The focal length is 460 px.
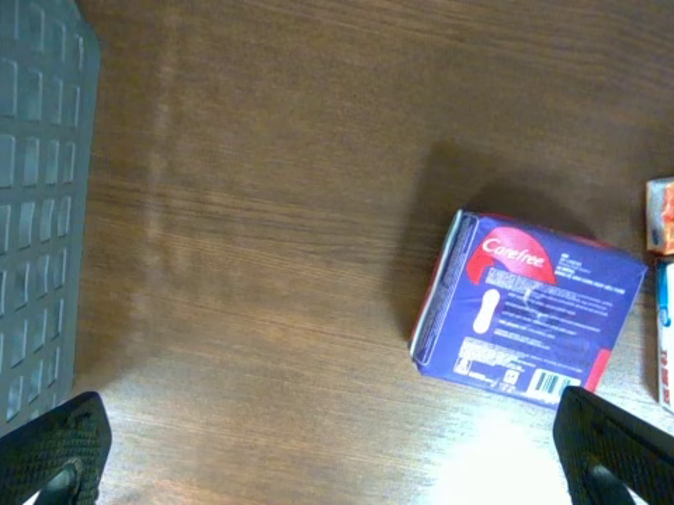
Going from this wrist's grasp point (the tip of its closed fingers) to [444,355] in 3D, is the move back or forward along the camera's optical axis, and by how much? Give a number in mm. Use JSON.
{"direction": "forward", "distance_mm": 213}

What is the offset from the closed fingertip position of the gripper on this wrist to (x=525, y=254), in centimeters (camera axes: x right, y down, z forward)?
(12.4, -3.2, 20.1)

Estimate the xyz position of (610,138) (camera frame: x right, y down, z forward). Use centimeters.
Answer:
(20.4, -8.6, 33.9)

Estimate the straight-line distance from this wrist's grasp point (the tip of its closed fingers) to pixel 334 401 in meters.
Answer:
0.295

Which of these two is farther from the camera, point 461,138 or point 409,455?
point 409,455

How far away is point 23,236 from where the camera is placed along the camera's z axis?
0.258 m

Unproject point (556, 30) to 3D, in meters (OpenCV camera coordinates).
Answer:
(0.159, -0.161, 0.329)

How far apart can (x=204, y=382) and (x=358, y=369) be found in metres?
0.128

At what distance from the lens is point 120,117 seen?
0.344 m

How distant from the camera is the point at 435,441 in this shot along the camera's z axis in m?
0.380

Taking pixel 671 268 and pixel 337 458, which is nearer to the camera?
pixel 671 268

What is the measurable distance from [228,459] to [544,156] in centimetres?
35.5

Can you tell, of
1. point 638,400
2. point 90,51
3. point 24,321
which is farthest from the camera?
point 638,400

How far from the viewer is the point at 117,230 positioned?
358 millimetres

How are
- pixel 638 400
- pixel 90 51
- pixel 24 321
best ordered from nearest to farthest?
pixel 24 321 < pixel 90 51 < pixel 638 400

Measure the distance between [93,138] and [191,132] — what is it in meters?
0.077

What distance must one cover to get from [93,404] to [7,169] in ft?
0.666

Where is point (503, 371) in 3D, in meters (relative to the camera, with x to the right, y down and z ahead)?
(0.113, 0.080, 0.308)

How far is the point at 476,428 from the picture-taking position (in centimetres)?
37.7

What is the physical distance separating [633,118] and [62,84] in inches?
15.51

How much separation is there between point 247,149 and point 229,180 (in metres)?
0.027

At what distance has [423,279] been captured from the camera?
359 millimetres

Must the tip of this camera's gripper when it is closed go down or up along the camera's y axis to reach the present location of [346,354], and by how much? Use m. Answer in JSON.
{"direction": "down", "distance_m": 0.048}

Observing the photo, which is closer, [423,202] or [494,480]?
[423,202]

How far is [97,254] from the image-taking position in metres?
0.361

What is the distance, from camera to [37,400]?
303 mm

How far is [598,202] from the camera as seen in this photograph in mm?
346
